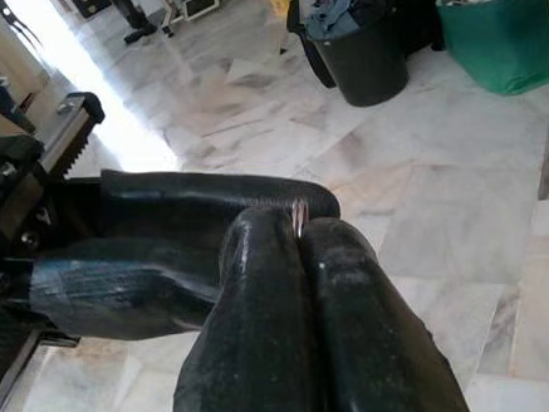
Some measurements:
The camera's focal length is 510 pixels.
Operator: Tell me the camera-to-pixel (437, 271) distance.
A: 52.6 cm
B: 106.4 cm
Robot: B: 106.4 cm
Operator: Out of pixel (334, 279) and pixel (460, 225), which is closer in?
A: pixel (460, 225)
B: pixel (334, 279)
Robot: B: pixel (334, 279)
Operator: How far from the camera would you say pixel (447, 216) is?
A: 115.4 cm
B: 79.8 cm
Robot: A: 115.4 cm
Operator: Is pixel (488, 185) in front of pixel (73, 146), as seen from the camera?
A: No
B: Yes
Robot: A: No
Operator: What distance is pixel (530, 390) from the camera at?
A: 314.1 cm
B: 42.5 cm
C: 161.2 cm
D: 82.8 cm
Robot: D: 82.8 cm
